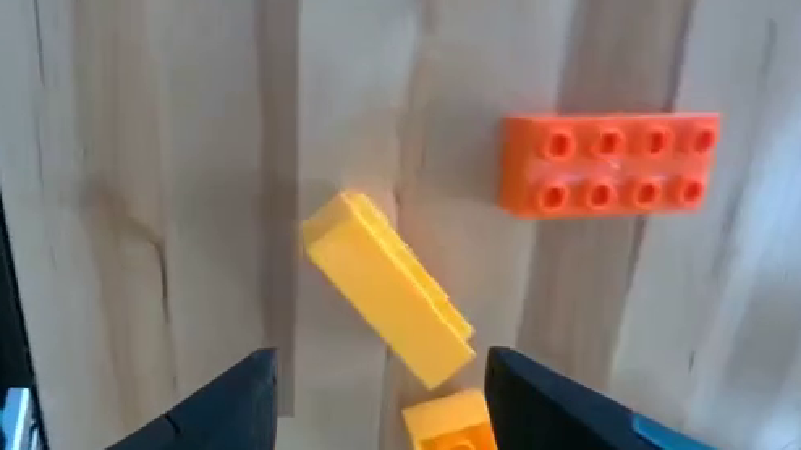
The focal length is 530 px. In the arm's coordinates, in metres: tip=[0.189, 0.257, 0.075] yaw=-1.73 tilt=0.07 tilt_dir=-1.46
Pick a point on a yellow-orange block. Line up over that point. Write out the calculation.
Yellow-orange block: at (358, 253)
Going straight down, the gripper lands at: (359, 278)
Gap right in the picture ≈ 0.000 m
Gap up in the picture ≈ 0.009 m
Picture right, in the arm's axes = (cos(yaw), sin(yaw)) = (cos(-1.73), sin(-1.73)) = (-0.159, -0.987)
Picture up, in the arm's axes = (-sin(yaw), cos(yaw)) = (0.987, -0.159)
Move = gap right × picture right + gap up × picture up = 0.000 × (-0.159, -0.987) + 0.009 × (0.987, -0.159) = (0.009, -0.001) m
New position = tip + move = (0.189, 0.257) + (0.009, -0.001) = (0.198, 0.256) m
Distance to move = √(0.009² + (-0.001)²) = 0.009 m
Lined up to begin with (within 0.02 m)? 0.009 < 0.02, so yes
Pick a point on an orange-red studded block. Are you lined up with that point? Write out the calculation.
Orange-red studded block: at (610, 164)
Going straight down, the gripper lands at: (359, 278)
Gap right in the picture ≈ 0.080 m
Gap up in the picture ≈ 0.034 m
Picture right, in the arm's axes = (cos(yaw), sin(yaw)) = (cos(-1.73), sin(-1.73)) = (-0.159, -0.987)
Picture up, in the arm's axes = (-sin(yaw), cos(yaw)) = (0.987, -0.159)
Move = gap right × picture right + gap up × picture up = 0.080 × (-0.159, -0.987) + 0.034 × (0.987, -0.159) = (0.021, -0.084) m
New position = tip + move = (0.189, 0.257) + (0.021, -0.084) = (0.210, 0.173) m
Distance to move = √(0.021² + (-0.084)²) = 0.087 m
Lined up (within 0.02 m)? 0.087 ≥ 0.02, so no
